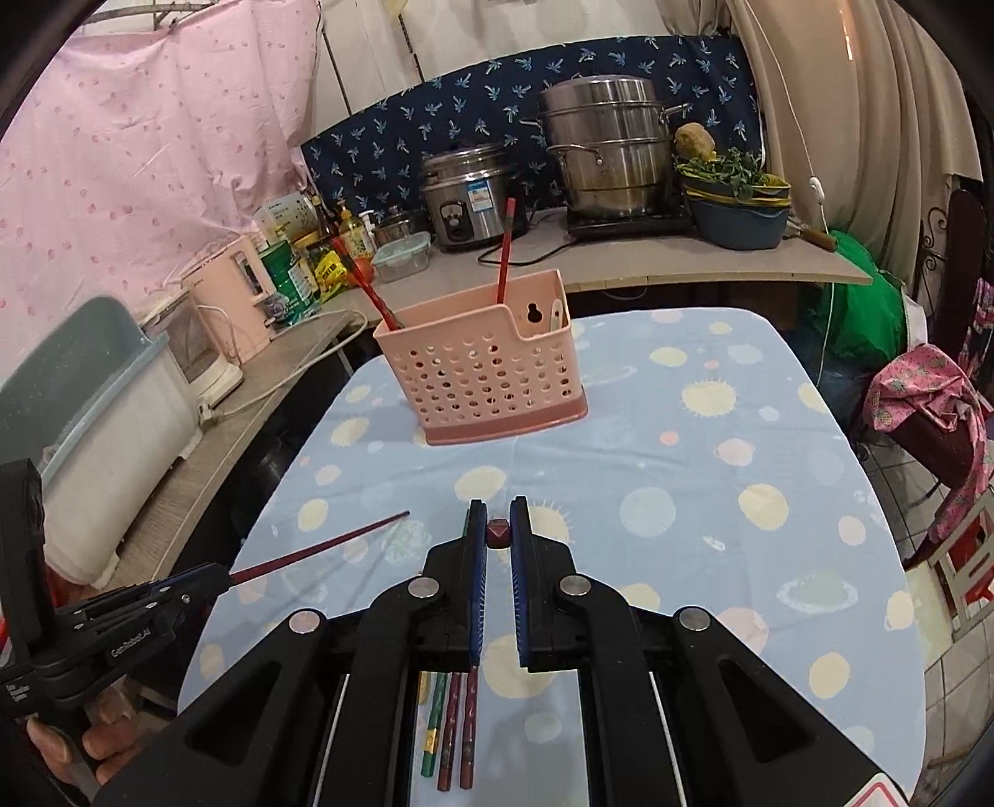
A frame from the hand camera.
Input: Quick check: how far is the red chopstick located at x=509, y=216 from the light blue spotted cloth located at x=709, y=480?
Output: 0.308 m
Input: How wide is the basket located at x=481, y=368 from the gripper's point of view?
Output: 0.180 m
Input: camera to the light blue spotted cloth distance pls
Output: 0.295 m
